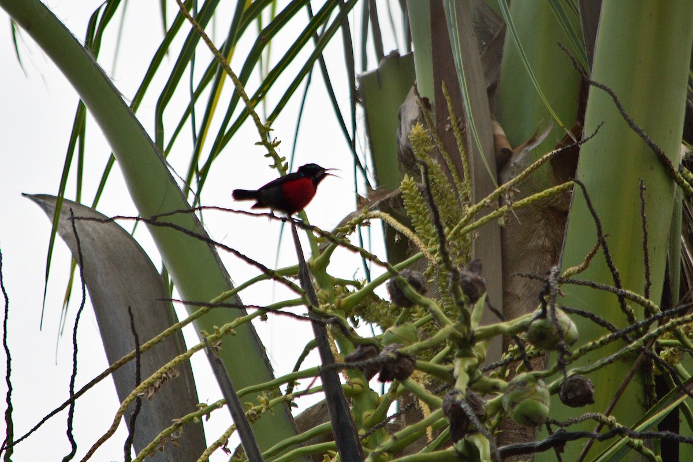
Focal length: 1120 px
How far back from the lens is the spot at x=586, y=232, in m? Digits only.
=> 1.692
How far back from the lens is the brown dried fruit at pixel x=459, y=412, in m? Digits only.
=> 1.154
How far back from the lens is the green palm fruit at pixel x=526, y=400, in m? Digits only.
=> 1.189
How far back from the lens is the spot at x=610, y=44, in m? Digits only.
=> 1.772
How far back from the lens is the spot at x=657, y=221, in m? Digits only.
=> 1.700
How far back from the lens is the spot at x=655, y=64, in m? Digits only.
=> 1.732
